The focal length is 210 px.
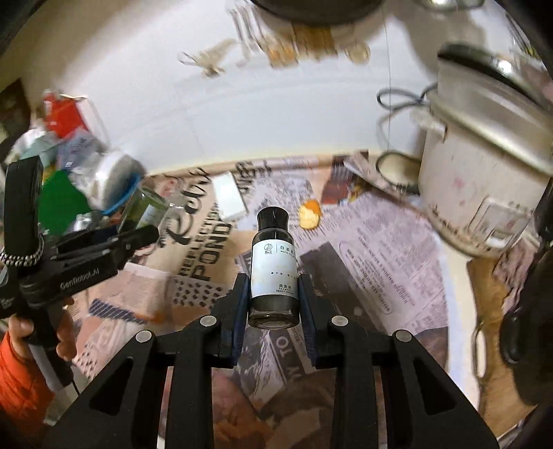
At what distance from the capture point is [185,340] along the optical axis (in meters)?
0.063

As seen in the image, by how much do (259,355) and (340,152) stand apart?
41.1cm

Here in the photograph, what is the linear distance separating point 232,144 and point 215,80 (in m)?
0.163

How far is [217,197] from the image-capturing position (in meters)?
0.443

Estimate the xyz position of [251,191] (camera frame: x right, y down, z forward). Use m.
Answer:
(-0.041, -0.082, 0.457)

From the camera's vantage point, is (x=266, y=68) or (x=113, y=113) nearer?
(x=266, y=68)

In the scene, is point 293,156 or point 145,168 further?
point 145,168

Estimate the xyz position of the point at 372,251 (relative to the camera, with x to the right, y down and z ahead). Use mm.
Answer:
(155, 36, 295)

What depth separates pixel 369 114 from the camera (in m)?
0.344

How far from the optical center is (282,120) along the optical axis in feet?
1.317

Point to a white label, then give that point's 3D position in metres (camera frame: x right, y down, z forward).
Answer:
(273,269), at (0.002, 0.022, 0.109)

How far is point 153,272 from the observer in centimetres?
36.0

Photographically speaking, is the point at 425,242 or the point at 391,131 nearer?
the point at 425,242

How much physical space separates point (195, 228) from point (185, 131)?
0.251 metres

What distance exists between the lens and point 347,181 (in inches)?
16.33

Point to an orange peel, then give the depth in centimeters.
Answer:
[308,214], 36.6 centimeters

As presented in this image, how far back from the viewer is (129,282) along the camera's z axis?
35.4 centimetres

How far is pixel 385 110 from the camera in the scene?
0.326 m

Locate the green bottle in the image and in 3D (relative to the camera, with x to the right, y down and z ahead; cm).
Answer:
[138, 214], at (-12.4, -1.3, 17.2)

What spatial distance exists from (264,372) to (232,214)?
0.282 m
